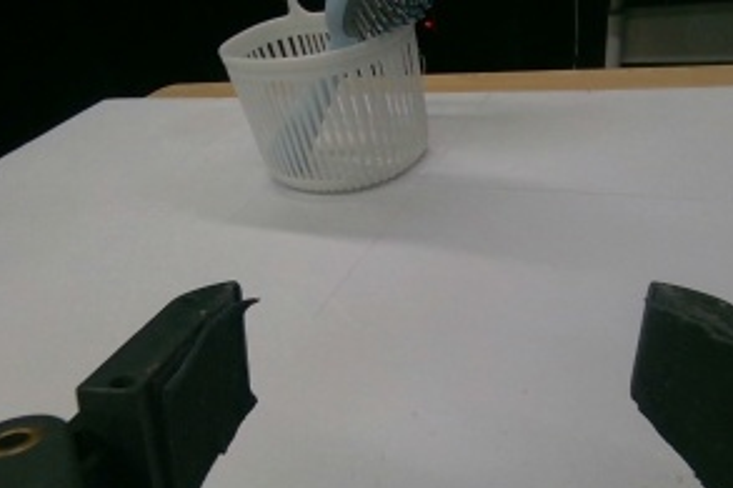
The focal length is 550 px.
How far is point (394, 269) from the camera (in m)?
0.30
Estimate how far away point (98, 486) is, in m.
0.07
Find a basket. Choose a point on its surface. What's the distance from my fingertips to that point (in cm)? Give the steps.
Where the fingertips would meet: at (439, 331), depth ~ 11.2 cm
Basket: at (333, 101), depth ~ 32.5 cm
Forward = object depth - fingertip depth = 32.5 - 11.2 = 21.3 cm
Right of the fingertips ~ -4.6 cm
Down from the fingertips ~ -12.5 cm
Total distance = sqrt(forward**2 + right**2 + down**2) = sqrt(21.3**2 + (-4.6)**2 + (-12.5)**2) = 25.1 cm
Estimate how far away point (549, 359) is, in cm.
22.7
